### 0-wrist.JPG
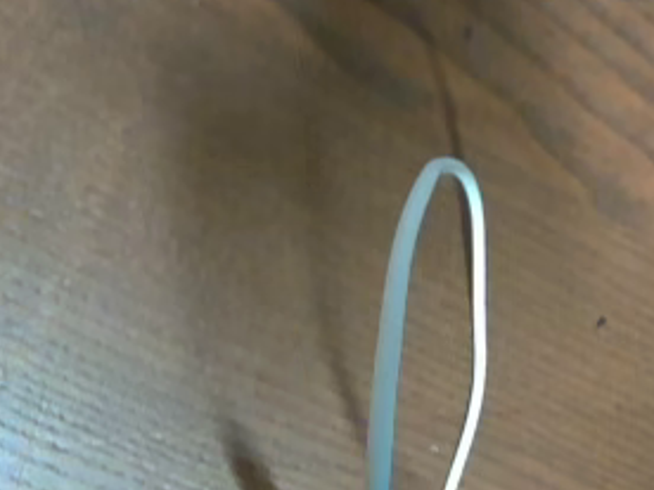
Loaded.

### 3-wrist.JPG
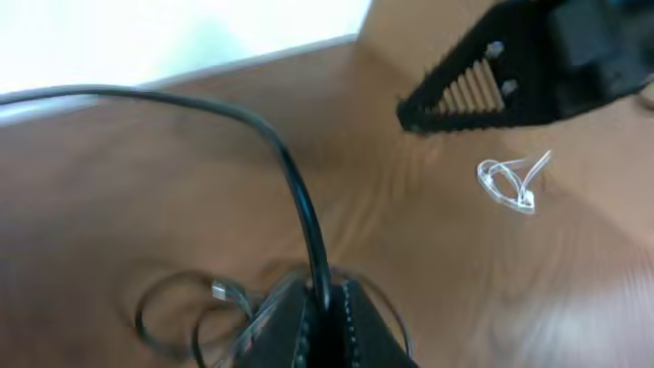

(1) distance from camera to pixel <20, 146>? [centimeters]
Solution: 34.0 cm.
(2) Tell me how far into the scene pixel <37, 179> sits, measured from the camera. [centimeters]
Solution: 32.4 cm.
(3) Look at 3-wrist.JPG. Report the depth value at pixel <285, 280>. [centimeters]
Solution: 34.6 cm.
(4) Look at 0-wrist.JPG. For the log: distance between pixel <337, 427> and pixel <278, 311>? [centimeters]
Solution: 3.6 cm.
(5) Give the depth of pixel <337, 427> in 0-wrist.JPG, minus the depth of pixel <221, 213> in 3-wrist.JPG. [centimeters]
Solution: -16.7 cm.
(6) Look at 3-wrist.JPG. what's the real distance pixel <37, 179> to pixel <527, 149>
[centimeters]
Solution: 82.2 cm.
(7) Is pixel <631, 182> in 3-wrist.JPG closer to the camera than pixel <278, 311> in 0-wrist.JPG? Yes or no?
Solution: No.
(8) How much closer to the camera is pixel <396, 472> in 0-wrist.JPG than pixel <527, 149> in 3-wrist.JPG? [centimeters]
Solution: 50.6 cm.
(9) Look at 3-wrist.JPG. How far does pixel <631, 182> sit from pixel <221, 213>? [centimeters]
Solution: 75.4 cm.
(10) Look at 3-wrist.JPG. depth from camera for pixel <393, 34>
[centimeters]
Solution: 78.0 cm.
